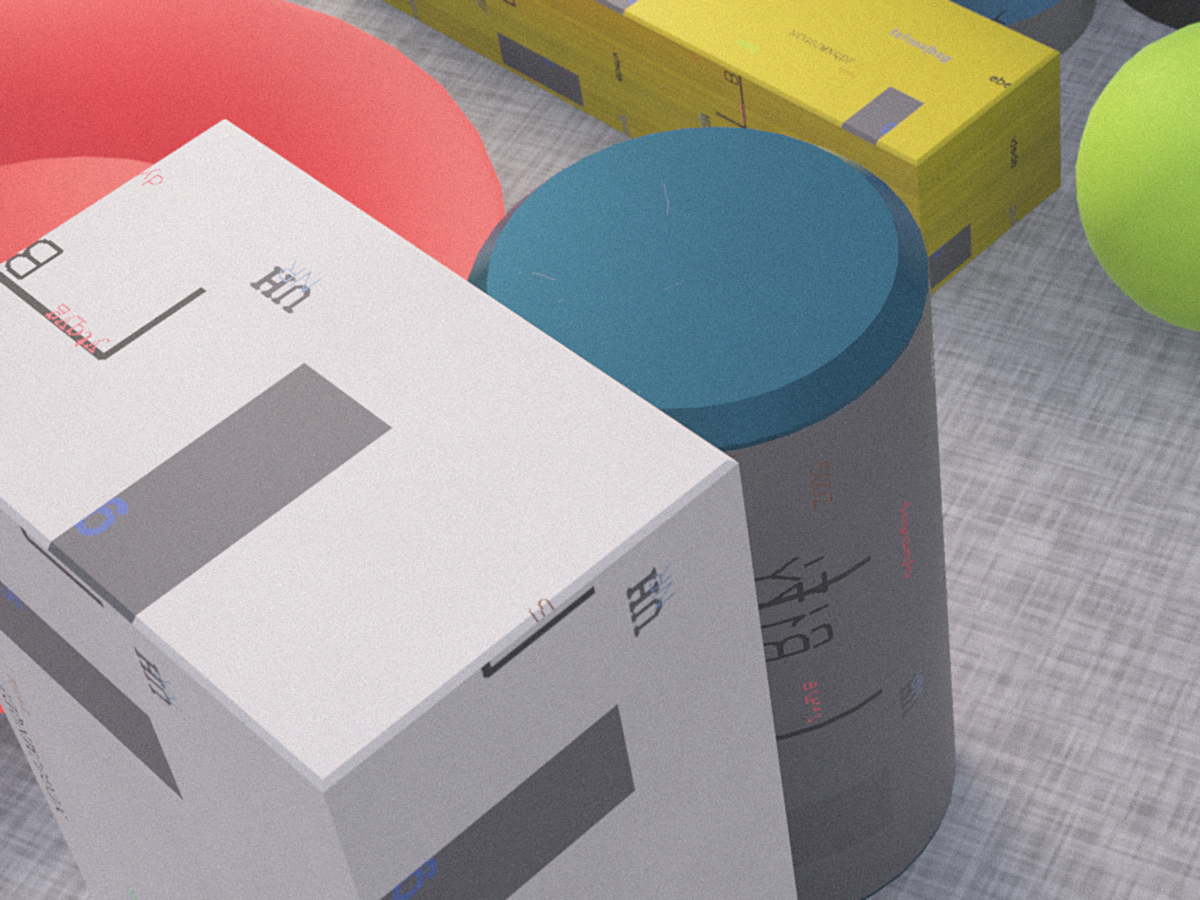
Prompt: Tell me the distance from the viewpoint to pixel (1168, 106).
1) 19.1 inches
2) 32.0 inches
Response: 1

Prompt: Tell me the distance from the viewpoint to pixel (497, 562).
1) 16.5 inches
2) 11.4 inches
3) 24.0 inches
Response: 2

Prompt: Tell me the distance from the viewpoint to pixel (454, 502).
1) 22.1 inches
2) 11.7 inches
Response: 2

Prompt: Tell me the distance from the viewpoint to pixel (756, 78).
1) 65.1 inches
2) 20.9 inches
3) 11.9 inches
4) 36.9 inches
Response: 2

